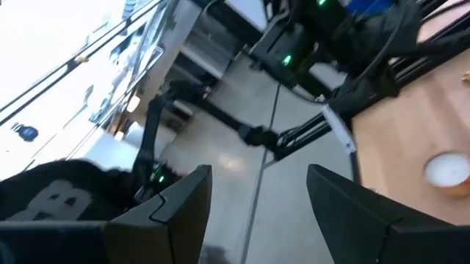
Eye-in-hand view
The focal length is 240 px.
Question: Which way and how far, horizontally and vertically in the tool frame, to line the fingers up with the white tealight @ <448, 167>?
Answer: Right by 286mm, then down by 105mm.

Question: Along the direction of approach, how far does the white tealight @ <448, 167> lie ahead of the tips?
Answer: Approx. 197mm.

